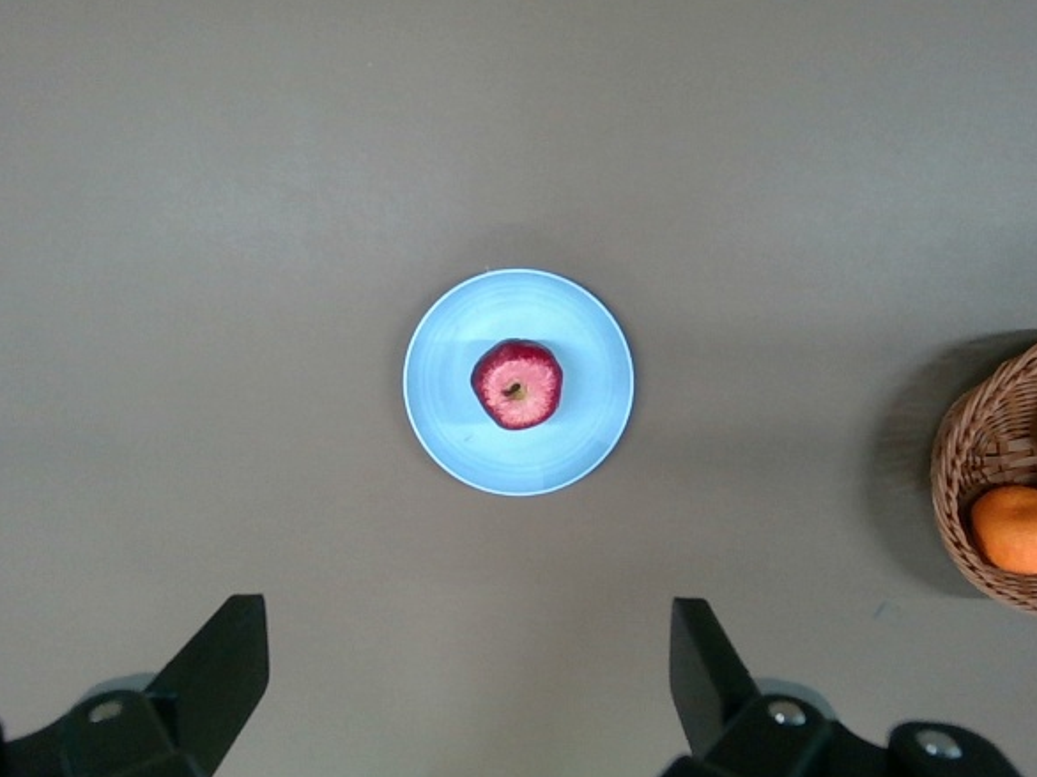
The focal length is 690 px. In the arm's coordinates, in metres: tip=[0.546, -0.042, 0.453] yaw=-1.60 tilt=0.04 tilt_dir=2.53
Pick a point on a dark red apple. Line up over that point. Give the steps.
Dark red apple: at (515, 379)
Going straight down, the gripper lands at: (510, 399)
Error right in the picture ~ 0.005 m
Error up in the picture ~ 0.016 m
Picture right, in the arm's axes = (cos(yaw), sin(yaw)) = (cos(-1.60), sin(-1.60)) = (-0.029, -1.000)
Picture up, in the arm's axes = (-sin(yaw), cos(yaw)) = (1.000, -0.029)
Move = error right * picture right + error up * picture up = 0.005 * (-0.029, -1.000) + 0.016 * (1.000, -0.029) = (0.016, -0.005) m
Target = tip + move = (0.546, -0.042) + (0.016, -0.005) = (0.562, -0.047) m
Length of the move = sqrt(0.016**2 + (-0.005)**2) = 0.017 m
Already lined up (within 0.02 m)? 0.017 < 0.02, so yes
